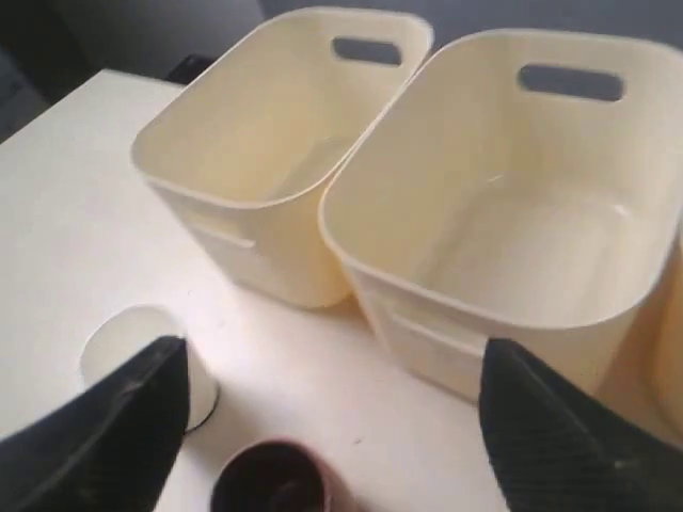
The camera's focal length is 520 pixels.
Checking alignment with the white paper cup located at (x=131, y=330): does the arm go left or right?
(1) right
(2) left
2
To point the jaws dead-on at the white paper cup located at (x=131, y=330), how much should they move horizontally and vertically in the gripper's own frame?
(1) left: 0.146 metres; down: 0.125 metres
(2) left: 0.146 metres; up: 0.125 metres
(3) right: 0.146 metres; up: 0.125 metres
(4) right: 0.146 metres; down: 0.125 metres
1
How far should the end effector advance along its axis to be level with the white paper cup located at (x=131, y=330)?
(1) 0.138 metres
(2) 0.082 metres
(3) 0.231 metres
3
